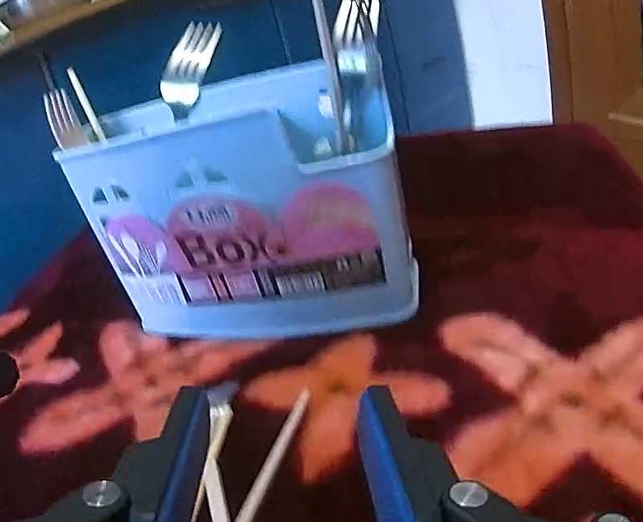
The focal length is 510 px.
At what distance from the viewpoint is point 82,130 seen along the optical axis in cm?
29.2

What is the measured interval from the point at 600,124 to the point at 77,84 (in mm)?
1492

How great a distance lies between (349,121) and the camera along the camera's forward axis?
11.11 inches

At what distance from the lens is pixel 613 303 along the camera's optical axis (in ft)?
0.853

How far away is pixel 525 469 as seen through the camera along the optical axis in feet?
0.605

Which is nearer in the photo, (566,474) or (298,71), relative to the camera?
(566,474)

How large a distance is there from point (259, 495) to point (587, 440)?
145 mm

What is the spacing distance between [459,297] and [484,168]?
182 millimetres

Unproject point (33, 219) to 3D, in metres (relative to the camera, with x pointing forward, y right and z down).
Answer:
(0.672, -0.433, -0.065)

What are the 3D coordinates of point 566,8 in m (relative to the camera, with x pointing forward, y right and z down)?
(1.207, 0.720, -0.727)

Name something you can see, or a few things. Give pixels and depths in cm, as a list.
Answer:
- chopstick (322, 22): 25.2 cm

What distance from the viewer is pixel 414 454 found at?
94mm

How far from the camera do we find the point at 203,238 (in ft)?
0.892

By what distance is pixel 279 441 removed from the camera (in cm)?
22.2

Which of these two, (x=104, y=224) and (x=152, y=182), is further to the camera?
(x=104, y=224)

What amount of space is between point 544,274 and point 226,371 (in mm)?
203

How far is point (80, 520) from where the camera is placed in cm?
6.6

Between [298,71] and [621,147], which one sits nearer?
[298,71]
